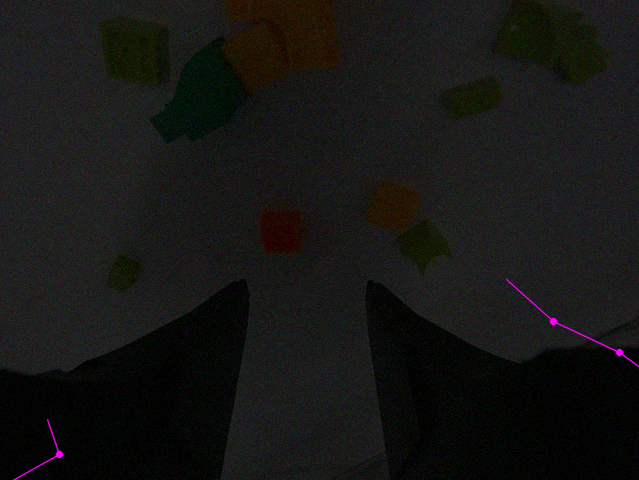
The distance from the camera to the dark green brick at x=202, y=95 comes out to 12 cm.
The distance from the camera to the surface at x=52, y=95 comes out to 14 cm.
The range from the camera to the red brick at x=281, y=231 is 16 cm.
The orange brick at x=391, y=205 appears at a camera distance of 15 cm.
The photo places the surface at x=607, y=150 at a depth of 14 cm.
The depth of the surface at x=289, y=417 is 27 cm.
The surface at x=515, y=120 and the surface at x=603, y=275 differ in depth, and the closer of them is the surface at x=515, y=120.
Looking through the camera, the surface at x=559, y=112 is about 14 cm away.
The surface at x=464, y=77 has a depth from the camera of 13 cm.
